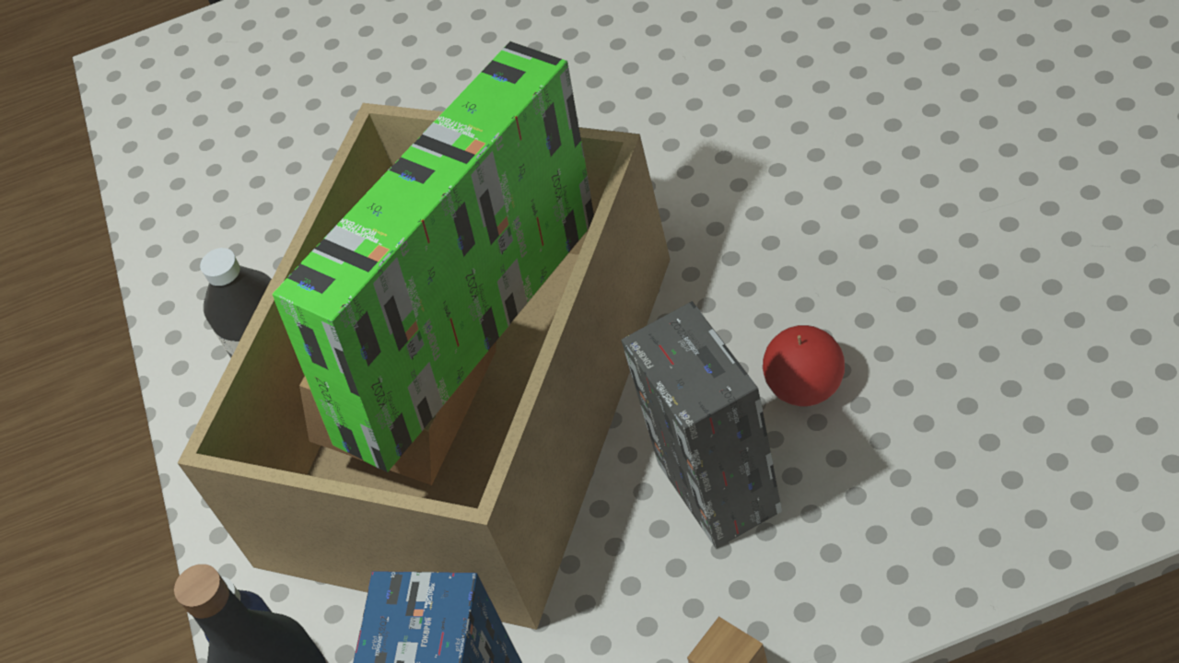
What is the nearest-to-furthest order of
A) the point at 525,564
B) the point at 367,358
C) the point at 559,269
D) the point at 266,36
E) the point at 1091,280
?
1. the point at 367,358
2. the point at 525,564
3. the point at 1091,280
4. the point at 559,269
5. the point at 266,36

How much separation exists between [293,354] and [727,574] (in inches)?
15.96

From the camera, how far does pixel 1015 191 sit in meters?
1.508

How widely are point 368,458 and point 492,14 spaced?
66.2 centimetres

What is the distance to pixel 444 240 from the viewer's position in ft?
4.031

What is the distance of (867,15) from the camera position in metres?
1.673

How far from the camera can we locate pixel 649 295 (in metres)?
1.494

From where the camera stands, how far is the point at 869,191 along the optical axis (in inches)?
60.65

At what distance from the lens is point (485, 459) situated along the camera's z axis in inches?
56.78

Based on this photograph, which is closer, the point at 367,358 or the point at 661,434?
the point at 367,358

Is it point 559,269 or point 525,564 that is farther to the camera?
point 559,269

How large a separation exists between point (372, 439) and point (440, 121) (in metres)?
0.243

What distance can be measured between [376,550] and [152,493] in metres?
1.235

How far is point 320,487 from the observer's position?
125.2cm

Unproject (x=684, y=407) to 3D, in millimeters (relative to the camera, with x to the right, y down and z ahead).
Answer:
(69, 55, 1220)

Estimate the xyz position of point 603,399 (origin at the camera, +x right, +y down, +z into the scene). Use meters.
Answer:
(0.012, 0.057, 1.415)

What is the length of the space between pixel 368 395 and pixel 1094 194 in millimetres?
686

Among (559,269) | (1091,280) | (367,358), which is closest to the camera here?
(367,358)

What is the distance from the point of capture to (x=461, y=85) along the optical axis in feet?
5.655

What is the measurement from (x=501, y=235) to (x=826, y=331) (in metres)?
0.295

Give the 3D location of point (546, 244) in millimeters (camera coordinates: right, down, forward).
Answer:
(-35, -71, 1364)

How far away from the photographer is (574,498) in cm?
138.0
